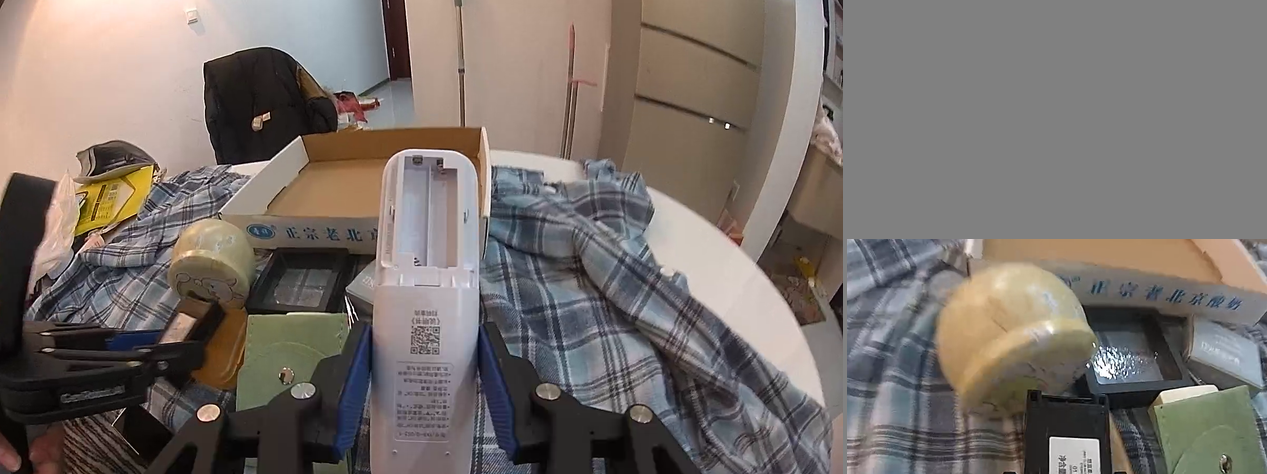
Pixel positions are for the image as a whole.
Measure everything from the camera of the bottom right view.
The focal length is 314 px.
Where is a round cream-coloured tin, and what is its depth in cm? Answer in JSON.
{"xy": [1014, 332], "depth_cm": 11.4}
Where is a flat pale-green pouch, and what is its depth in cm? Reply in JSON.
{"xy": [1213, 469], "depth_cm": 14.6}
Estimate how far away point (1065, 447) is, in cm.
11.6
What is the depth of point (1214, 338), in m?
0.207
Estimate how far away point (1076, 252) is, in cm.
25.1
